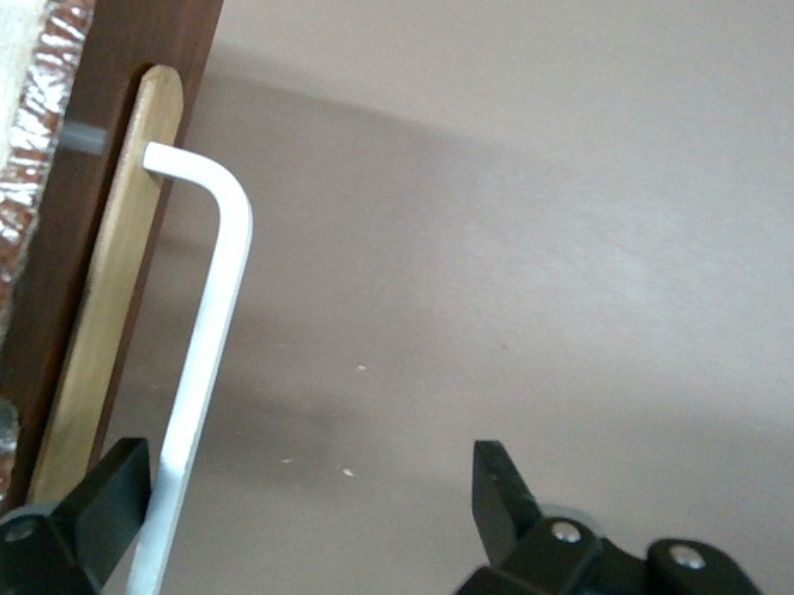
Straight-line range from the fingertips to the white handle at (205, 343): 55mm.
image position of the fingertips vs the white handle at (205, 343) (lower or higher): Lower.
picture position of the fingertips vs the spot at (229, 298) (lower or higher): Lower.
